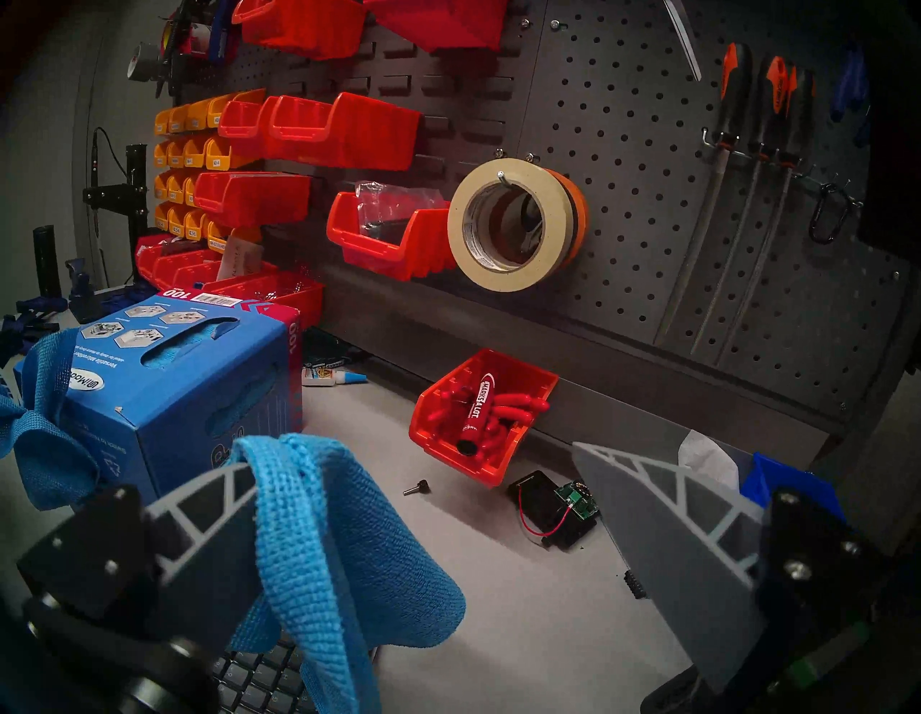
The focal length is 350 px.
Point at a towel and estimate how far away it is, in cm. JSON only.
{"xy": [318, 489], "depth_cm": 7.6}
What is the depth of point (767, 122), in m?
0.241
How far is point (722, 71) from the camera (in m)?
0.261
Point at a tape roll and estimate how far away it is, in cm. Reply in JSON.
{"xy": [494, 249], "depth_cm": 36.9}
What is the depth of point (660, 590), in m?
0.066
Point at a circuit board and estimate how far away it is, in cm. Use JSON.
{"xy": [577, 494], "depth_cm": 37.8}
